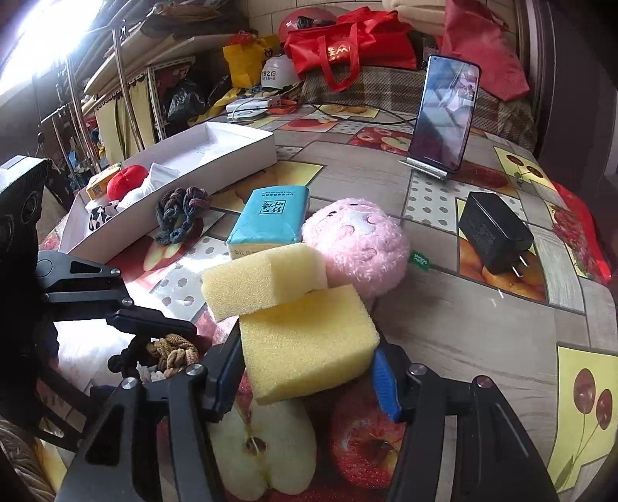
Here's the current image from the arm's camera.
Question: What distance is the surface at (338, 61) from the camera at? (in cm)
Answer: 49.8 centimetres

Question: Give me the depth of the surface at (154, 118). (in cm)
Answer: 83.9 centimetres

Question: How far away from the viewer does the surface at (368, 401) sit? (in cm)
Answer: 10.3 centimetres

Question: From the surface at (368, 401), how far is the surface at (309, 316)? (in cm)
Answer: 5.6 centimetres

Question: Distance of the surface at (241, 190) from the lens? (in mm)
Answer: 251 millimetres

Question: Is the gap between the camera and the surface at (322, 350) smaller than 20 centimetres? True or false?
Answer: true

